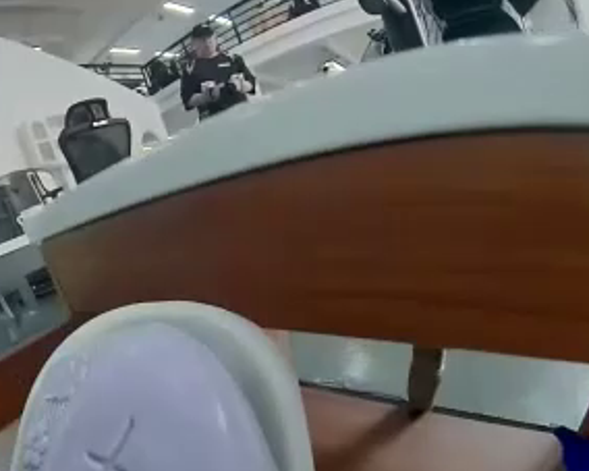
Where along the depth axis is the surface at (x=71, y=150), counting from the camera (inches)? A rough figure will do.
Estimated at 61 in.
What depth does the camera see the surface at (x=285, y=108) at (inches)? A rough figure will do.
Somewhere near 5 in.
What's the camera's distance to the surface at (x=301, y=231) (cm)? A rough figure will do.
Approximately 13 cm.
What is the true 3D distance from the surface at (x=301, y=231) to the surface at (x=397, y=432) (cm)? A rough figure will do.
About 35 cm, straight-line.
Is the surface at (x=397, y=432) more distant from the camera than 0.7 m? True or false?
false
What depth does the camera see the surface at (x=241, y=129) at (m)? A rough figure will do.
I'd estimate 0.13 m.
